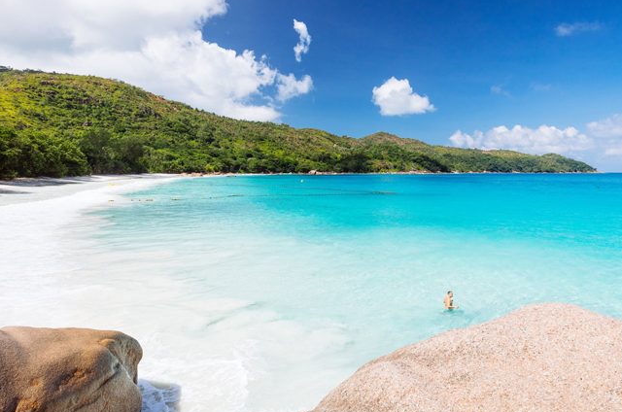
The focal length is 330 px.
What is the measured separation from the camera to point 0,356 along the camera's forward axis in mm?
3434

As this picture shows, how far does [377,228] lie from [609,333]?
18.3 m

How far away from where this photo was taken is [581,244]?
16688 mm

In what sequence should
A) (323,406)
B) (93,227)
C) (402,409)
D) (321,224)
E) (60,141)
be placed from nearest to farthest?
(402,409)
(323,406)
(93,227)
(321,224)
(60,141)

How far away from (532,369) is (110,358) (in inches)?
180

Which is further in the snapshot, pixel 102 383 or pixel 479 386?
pixel 102 383

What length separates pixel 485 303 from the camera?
30.4ft

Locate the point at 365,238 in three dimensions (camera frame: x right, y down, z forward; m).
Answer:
(3.19, 1.79, 18.45)

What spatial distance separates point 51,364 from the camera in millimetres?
3599

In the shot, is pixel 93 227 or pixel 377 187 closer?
pixel 93 227

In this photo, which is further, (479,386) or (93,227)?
(93,227)

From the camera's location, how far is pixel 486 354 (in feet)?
12.1

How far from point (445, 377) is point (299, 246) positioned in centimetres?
1288

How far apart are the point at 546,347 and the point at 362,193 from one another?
50.7 metres

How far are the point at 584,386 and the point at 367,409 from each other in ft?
6.55

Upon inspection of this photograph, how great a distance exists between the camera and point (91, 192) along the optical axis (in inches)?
1544

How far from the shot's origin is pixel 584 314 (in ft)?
12.8

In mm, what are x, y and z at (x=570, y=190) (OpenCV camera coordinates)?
(54640, -3124, 63876)

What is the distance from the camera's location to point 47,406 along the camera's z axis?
3356 millimetres

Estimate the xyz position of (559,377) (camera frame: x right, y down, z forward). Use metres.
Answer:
(2.43, 1.67, 3.06)

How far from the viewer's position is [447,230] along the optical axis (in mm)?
20954

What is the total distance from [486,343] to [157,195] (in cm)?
4178

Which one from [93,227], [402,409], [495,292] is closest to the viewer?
[402,409]
